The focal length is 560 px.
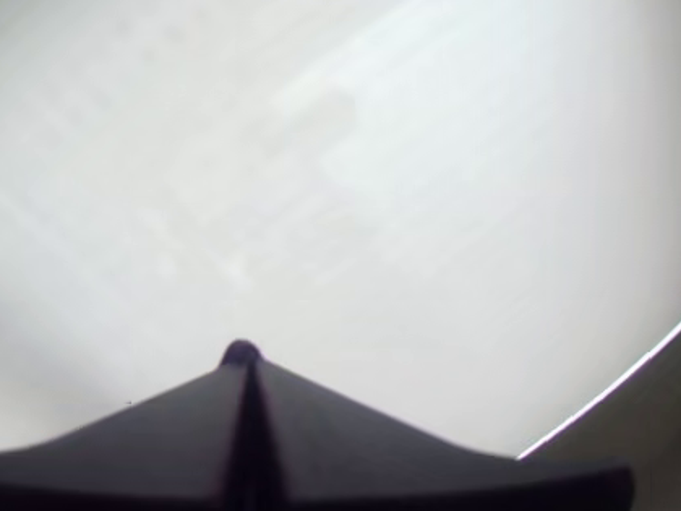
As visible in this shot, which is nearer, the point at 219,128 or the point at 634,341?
the point at 219,128

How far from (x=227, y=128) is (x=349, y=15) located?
0.573 feet

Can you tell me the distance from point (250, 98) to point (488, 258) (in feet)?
1.446

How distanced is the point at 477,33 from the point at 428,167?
17.6cm

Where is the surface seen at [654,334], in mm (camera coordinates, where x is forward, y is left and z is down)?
(1162, -745, 190)

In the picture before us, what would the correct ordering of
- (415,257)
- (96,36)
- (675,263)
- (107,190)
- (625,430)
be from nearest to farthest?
1. (96,36)
2. (107,190)
3. (415,257)
4. (675,263)
5. (625,430)

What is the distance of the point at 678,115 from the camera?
31.88 inches

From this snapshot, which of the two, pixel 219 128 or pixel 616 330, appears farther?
pixel 616 330

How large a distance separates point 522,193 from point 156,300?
51.6cm

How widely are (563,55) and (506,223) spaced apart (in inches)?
9.82

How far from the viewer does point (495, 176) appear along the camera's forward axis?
730 mm

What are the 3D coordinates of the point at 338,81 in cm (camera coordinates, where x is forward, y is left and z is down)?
(57.7, -0.1, -18.4)

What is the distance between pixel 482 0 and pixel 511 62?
92 millimetres

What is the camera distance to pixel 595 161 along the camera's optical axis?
0.790m

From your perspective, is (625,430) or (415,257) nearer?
(415,257)

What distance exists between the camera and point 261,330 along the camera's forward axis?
2.376 feet

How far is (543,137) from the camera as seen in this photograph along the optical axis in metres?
0.726

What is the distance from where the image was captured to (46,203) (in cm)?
52.2

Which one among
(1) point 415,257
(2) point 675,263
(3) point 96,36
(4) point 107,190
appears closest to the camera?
(3) point 96,36

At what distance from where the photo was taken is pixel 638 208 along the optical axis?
891 mm

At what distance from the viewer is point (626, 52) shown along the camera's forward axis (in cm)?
70.0

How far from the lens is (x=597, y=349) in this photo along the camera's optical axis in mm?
1092

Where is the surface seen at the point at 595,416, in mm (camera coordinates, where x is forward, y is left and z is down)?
(1267, -653, 401)
